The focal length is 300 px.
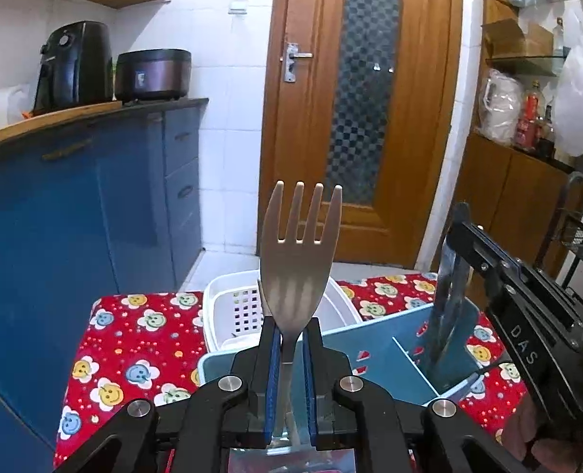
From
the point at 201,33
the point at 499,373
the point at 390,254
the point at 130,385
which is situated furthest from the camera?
the point at 390,254

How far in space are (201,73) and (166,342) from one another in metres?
1.249

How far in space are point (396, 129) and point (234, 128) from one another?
744 mm

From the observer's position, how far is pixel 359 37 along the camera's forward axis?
1.066 meters

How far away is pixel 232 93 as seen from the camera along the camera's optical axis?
1.218 meters

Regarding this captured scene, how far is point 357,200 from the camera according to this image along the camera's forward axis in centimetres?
142.2

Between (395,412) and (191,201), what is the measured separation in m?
1.359

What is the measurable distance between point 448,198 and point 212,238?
4.098 ft

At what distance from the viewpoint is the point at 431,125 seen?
1.220 m

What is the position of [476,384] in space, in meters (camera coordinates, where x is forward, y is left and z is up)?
(0.169, -0.137, -0.108)

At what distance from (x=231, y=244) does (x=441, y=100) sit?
1295mm

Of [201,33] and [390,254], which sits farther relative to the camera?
[390,254]

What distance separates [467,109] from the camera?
1.125 metres

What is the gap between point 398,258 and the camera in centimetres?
154.0

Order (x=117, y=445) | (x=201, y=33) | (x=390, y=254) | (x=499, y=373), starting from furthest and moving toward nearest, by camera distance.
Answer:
(x=390, y=254) > (x=201, y=33) > (x=499, y=373) > (x=117, y=445)

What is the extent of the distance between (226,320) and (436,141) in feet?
4.364

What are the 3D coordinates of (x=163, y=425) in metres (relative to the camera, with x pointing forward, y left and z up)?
(0.060, 0.033, -0.049)

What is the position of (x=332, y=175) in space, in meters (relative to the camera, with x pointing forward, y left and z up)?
(1.368, -0.190, 0.285)

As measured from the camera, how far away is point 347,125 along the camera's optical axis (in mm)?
1257

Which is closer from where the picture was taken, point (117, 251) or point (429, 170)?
point (117, 251)

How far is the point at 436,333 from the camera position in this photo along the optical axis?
0.640 ft

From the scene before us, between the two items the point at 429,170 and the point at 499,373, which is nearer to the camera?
the point at 499,373

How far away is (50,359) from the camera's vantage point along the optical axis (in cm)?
41.8
